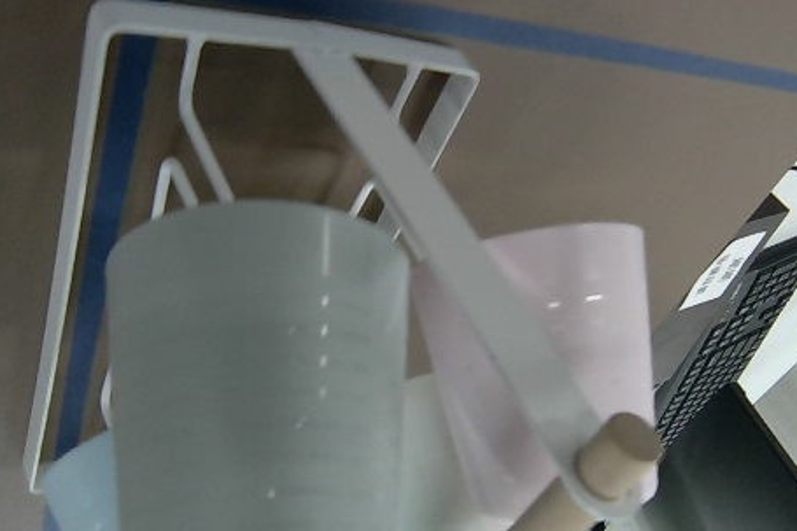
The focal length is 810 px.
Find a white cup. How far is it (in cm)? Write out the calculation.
Pixel: (260, 311)
Endpoints: (114, 417), (400, 417)
Size in the image = 400 - 114 = 286 px
Physical size: about 6.4 cm
Distance from the camera = focal length * physical size / size in the image = 810 * 6.4 / 286 = 18.1 cm
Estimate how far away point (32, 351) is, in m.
0.31
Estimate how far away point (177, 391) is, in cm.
16.8
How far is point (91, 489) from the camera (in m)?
0.21
